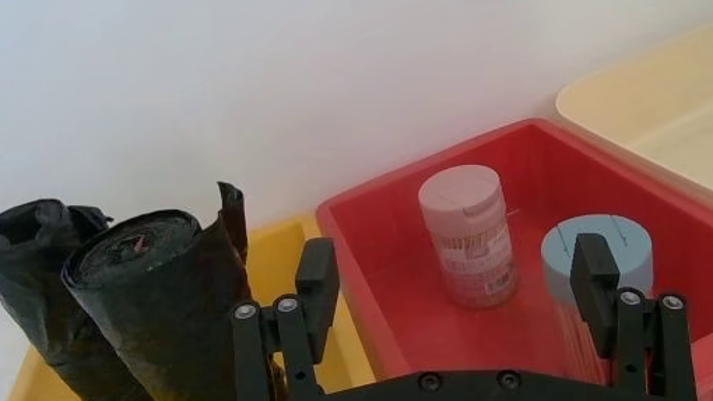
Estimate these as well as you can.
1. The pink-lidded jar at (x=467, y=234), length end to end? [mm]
about 96 millimeters
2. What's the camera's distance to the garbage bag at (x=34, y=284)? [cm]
about 22.8 centimeters
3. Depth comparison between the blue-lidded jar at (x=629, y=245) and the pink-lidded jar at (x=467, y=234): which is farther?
the pink-lidded jar
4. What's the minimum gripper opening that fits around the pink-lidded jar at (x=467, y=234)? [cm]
about 4.9 centimeters
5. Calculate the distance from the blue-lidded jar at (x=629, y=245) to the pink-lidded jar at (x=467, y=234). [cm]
about 10.3 centimeters
